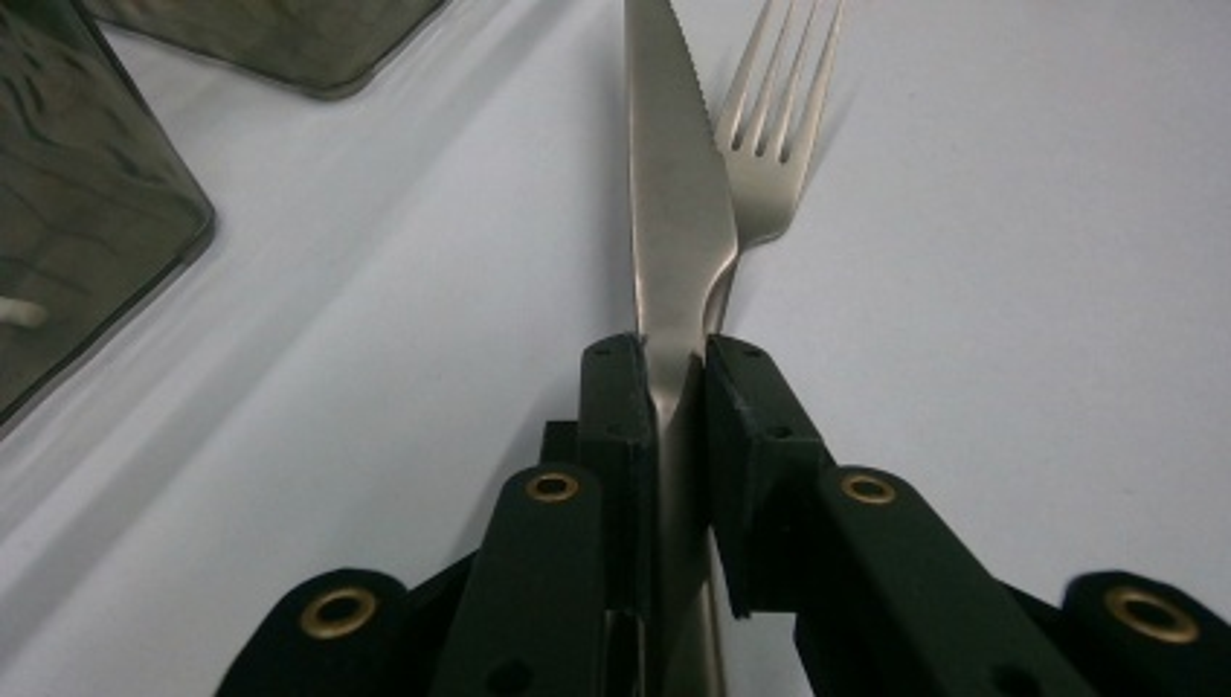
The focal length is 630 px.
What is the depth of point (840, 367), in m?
0.126
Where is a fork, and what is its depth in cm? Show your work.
Location: (767, 152)
Edge pixels: (722, 110), (818, 132)
Apparent size = sqrt((818 - 722)^2 + (132 - 110)^2) = 98 px
Real size ≈ 2.5 cm
Depth = focal length * real size / apparent size = 630 * 2.5 / 98 = 16.1 cm
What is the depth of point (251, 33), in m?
0.148
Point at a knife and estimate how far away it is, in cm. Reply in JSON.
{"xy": [686, 242], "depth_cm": 10.1}
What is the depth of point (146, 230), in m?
0.120
